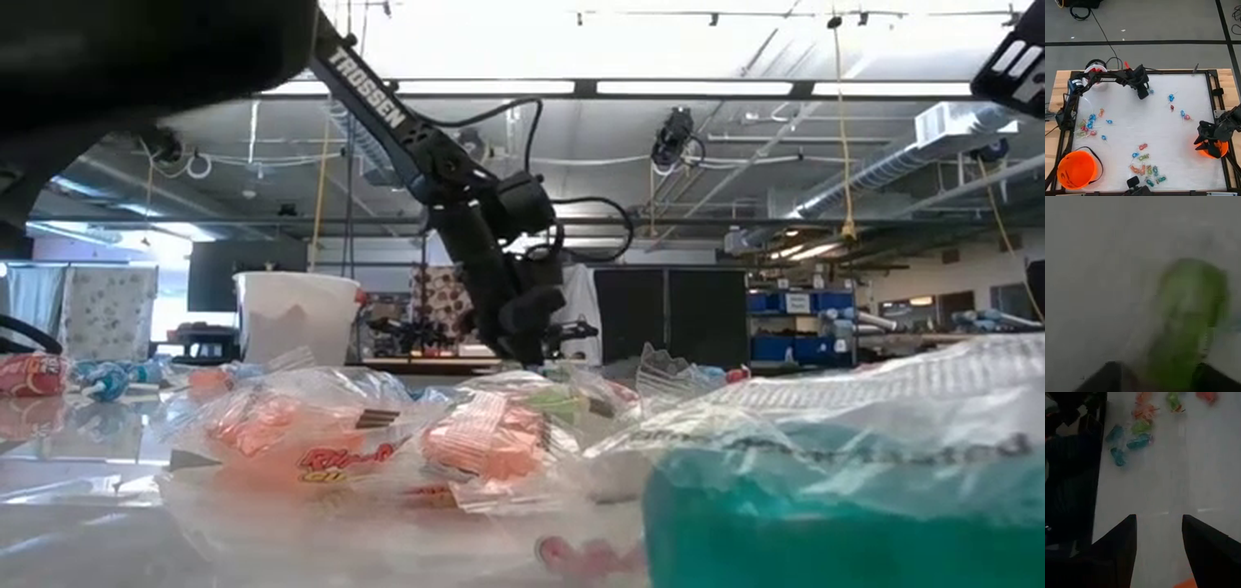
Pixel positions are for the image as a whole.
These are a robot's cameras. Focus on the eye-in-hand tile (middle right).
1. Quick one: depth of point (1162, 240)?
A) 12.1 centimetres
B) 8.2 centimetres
A
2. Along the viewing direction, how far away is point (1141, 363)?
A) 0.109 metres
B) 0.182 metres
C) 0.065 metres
A
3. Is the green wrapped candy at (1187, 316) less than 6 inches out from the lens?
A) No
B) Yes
B
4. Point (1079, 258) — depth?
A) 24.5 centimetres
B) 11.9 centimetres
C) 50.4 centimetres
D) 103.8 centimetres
B
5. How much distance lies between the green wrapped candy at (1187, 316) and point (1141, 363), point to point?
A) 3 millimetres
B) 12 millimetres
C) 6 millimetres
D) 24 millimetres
D
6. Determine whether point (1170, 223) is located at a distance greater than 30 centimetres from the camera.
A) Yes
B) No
B
